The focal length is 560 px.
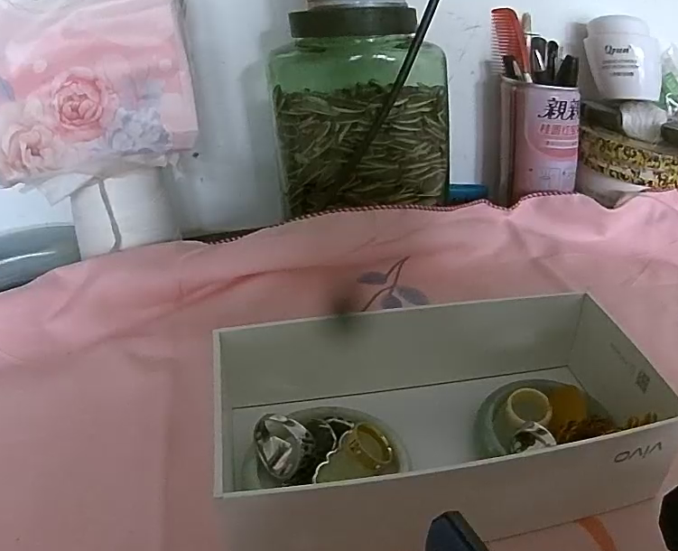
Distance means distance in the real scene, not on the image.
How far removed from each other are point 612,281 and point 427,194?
0.476 ft

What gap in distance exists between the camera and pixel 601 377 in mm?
247

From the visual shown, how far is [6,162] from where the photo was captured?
0.280m

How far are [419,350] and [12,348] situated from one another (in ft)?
0.766

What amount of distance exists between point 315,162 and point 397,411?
176 mm

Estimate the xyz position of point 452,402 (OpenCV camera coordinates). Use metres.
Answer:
(0.056, 0.058, 0.257)

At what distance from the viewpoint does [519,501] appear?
0.180 metres

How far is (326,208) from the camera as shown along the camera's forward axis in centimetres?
36.9

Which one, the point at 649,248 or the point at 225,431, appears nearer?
the point at 225,431

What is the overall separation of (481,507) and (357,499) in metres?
0.047

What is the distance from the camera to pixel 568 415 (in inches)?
9.04

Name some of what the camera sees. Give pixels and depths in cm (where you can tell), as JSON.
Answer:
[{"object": "green glass jar", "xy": [360, 129]}, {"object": "hanging tissue pack", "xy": [71, 12], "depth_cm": 26.4}, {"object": "white box", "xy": [455, 498]}, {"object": "pink cloth", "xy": [59, 435], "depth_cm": 23.3}]

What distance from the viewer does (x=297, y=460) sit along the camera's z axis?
204 mm

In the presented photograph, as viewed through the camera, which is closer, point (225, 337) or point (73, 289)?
point (225, 337)

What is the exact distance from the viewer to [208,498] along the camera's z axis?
0.672ft

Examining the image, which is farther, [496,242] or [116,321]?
[496,242]

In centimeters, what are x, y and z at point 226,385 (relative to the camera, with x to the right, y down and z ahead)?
(-4.7, 4.6, 22.8)

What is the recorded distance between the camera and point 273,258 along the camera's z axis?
1.042 feet
